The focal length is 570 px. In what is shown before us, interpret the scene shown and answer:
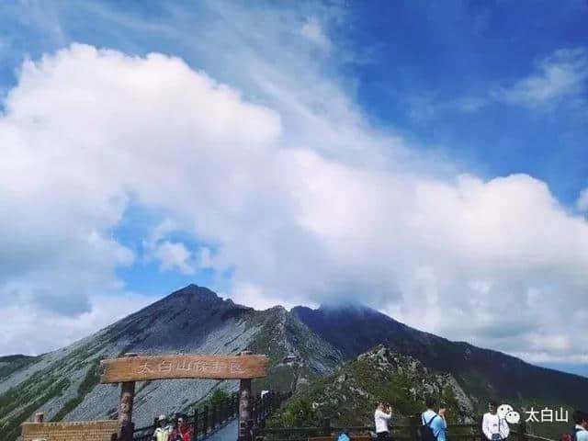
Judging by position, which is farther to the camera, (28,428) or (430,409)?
(28,428)

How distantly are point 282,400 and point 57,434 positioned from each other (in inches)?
1272

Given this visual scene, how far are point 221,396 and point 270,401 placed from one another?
23.1m

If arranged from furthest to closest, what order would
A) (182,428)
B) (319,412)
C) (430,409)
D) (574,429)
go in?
(319,412) → (182,428) → (430,409) → (574,429)

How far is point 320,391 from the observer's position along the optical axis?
42.9 metres

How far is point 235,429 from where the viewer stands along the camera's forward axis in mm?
30172

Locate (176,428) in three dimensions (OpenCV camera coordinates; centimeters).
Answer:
(-390, 693, 1912)

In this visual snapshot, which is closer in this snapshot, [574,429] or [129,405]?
[574,429]

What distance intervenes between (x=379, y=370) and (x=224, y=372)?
30.0 metres

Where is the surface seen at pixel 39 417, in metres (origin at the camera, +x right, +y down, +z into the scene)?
(-10.29, 7.96, 23.19)

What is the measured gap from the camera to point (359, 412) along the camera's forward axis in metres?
40.5

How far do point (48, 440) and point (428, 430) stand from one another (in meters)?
15.0

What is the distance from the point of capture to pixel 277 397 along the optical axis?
4781 centimetres

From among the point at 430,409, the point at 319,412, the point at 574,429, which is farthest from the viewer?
the point at 319,412

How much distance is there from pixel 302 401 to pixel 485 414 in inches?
939

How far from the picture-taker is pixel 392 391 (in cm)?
4609

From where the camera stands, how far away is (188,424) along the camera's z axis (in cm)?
2314

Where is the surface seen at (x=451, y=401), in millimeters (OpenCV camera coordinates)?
(13415, 15371, 48906)

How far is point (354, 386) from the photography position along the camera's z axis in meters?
44.6

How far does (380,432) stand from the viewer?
55.6 ft

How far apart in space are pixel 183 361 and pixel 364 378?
27113 millimetres

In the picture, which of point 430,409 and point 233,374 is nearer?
point 430,409

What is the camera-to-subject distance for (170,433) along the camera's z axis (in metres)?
19.3
